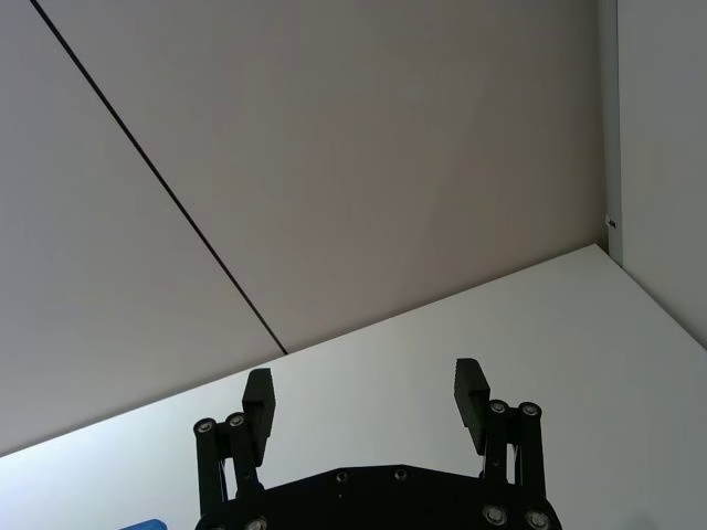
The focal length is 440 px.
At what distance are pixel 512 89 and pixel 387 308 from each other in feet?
0.963

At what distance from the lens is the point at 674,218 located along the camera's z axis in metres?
0.373

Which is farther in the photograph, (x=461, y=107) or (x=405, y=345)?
(x=405, y=345)

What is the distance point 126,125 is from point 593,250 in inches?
21.06

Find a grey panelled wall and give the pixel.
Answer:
[333,145]

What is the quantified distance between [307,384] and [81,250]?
303mm

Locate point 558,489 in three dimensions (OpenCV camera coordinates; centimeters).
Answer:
(17.1, 18.4, 35.4)

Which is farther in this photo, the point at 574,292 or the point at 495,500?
the point at 574,292

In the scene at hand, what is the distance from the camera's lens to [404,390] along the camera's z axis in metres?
0.482

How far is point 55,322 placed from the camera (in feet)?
1.760

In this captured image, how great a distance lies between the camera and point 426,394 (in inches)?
18.39

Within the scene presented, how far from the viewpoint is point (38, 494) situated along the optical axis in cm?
57.0

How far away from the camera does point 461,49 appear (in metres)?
0.394

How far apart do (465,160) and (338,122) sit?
0.140 meters

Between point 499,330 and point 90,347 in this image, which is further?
point 90,347

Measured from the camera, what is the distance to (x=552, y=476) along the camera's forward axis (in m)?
0.363

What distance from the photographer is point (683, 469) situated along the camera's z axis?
0.334 meters

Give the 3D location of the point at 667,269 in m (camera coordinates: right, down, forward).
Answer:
(0.303, 0.004, 0.412)
